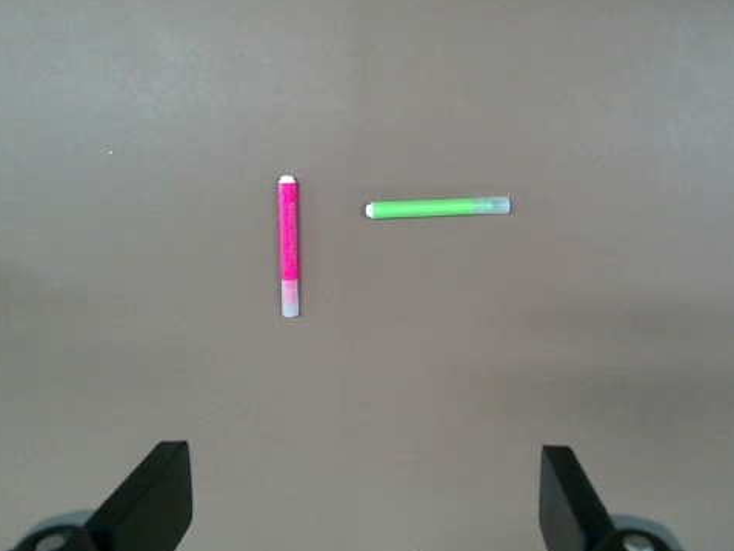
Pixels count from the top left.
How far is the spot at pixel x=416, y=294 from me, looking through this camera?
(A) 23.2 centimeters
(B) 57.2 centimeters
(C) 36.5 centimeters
(B) 57.2 centimeters
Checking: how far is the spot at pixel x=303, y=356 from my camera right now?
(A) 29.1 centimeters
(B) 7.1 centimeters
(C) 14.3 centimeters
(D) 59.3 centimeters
(D) 59.3 centimeters
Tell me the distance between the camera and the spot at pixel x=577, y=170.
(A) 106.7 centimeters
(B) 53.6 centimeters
(B) 53.6 centimeters
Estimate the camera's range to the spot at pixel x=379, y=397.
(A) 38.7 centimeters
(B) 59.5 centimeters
(B) 59.5 centimeters
